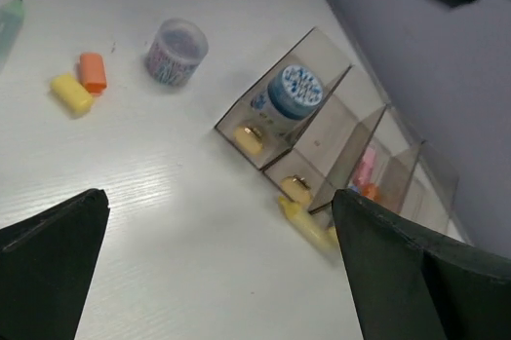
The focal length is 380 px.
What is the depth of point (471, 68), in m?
0.609
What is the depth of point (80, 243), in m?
0.125
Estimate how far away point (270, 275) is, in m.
0.411
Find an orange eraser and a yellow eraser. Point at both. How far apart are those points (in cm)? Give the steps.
Orange eraser: at (91, 61), depth ≈ 39.7 cm
Yellow eraser: at (67, 88), depth ≈ 37.2 cm
Difference in the image plane ≈ 3.5 cm
Depth difference = 39.7 - 37.2 = 2.5 cm
Distance = √(difference in the image plane² + depth difference²) = √(3.5² + 2.5²) = 4.3 cm
